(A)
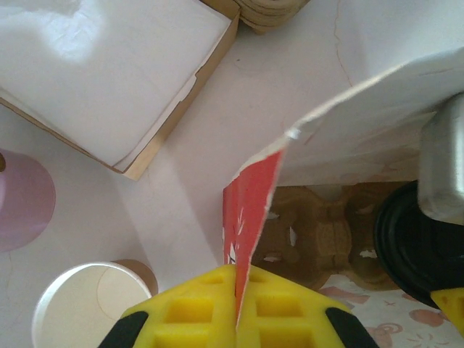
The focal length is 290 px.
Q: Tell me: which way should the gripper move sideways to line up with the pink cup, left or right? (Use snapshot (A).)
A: Left.
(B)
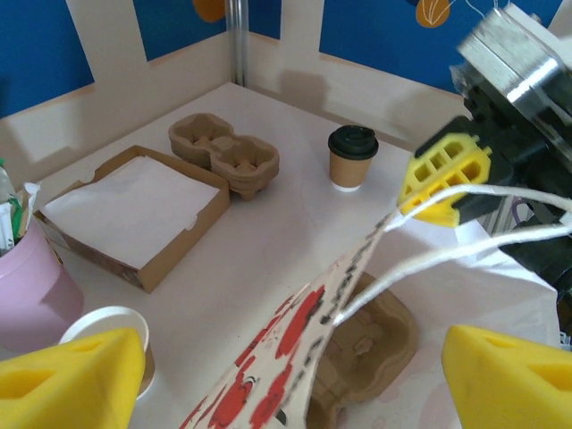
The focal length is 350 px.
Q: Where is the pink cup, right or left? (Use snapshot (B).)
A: Left.
